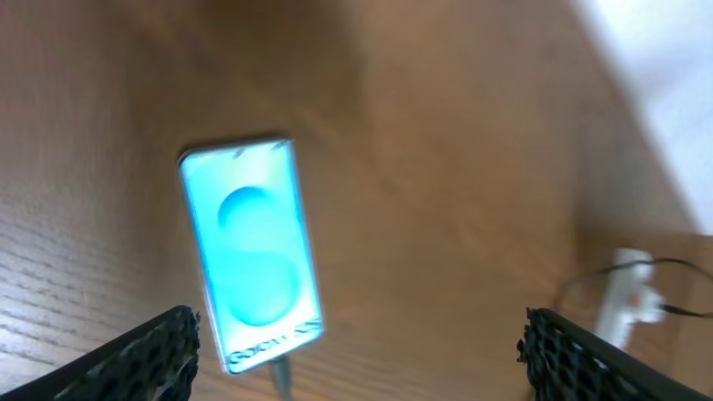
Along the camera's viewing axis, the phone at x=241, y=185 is 8.9 inches out.
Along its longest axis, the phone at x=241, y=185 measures 5.7 inches.
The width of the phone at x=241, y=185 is 2.7 inches.
